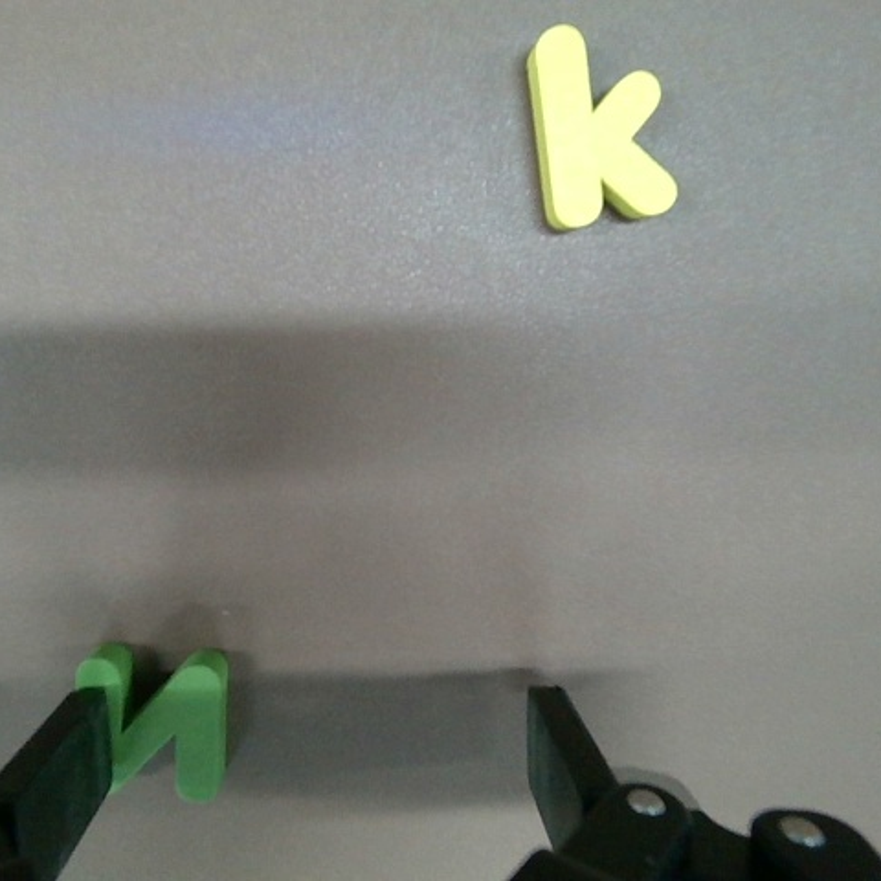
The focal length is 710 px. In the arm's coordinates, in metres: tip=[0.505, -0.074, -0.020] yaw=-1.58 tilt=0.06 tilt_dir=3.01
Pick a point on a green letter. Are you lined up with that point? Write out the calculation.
Green letter: pixel (158, 718)
Spot straight below the gripper: (320, 702)
Gap right in the picture ≈ -0.031 m
Gap up in the picture ≈ 0.009 m (as if seen from straight overhead; perspective puts the point's pixel below the landing spot)
Picture right, in the arm's axes = (cos(yaw), sin(yaw)) = (cos(-1.58), sin(-1.58)) = (-0.009, -1.000)
Picture up, in the arm's axes = (-sin(yaw), cos(yaw)) = (1.000, -0.009)
Move = gap right * picture right + gap up * picture up = -0.031 * (-0.009, -1.000) + 0.009 * (1.000, -0.009) = (0.009, 0.031) m
Target = tip + move = (0.505, -0.074) + (0.009, 0.031) = (0.514, -0.043) m
Distance to move = sqrt(0.009^2 + 0.031^2) = 0.032 m
Lined up (within 0.02 m)? 0.032 >= 0.02, so no
